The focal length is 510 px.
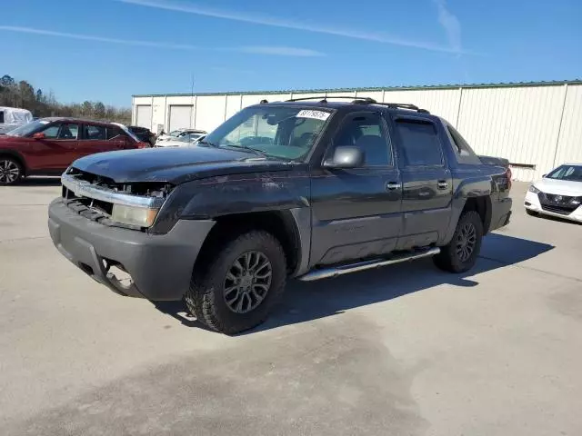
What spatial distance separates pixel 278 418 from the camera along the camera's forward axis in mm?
2896

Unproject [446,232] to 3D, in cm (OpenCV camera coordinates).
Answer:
(178, 17, 581)

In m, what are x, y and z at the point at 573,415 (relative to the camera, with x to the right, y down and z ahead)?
(1.77, 1.24, 3.19)

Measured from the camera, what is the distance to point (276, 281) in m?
4.09

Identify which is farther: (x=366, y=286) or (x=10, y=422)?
(x=366, y=286)

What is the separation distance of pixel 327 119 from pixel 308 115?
245 millimetres

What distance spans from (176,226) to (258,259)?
2.58 feet

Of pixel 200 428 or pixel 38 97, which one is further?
pixel 38 97

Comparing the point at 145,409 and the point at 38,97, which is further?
the point at 38,97

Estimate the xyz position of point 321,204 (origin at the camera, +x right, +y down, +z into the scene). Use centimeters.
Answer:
(25, -11, 424)

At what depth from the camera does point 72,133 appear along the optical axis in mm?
12273

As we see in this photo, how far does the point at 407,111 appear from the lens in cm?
552

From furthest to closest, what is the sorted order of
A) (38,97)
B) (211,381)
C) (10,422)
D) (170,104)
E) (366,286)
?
(38,97) → (170,104) → (366,286) → (211,381) → (10,422)

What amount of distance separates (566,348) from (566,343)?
11cm

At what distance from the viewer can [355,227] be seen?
455 centimetres

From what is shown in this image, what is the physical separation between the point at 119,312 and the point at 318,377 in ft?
6.06

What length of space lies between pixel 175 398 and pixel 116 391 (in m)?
0.36

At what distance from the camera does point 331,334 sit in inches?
163

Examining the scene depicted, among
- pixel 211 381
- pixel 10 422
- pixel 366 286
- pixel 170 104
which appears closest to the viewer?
pixel 10 422

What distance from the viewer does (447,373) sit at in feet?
11.9

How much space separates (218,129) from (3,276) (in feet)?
8.33

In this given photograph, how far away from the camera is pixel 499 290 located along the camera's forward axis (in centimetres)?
580

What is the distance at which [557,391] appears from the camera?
3.49m
